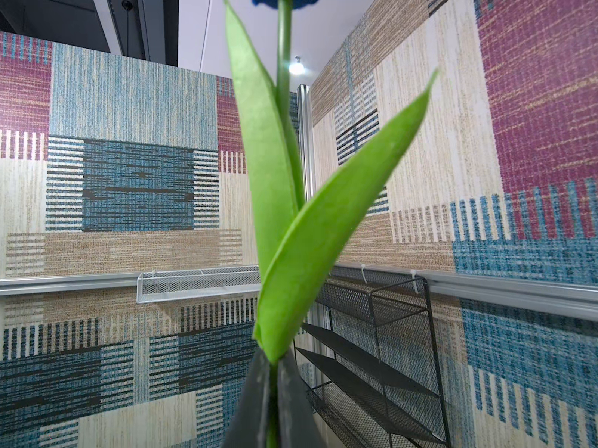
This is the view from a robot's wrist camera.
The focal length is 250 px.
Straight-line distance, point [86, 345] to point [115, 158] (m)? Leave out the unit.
0.426
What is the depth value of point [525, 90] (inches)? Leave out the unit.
14.0
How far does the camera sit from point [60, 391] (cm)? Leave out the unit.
51.5
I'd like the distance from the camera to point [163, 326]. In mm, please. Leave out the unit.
621
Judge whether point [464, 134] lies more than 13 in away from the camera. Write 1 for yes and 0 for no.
1
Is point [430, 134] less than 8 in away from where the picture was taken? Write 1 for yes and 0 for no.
0
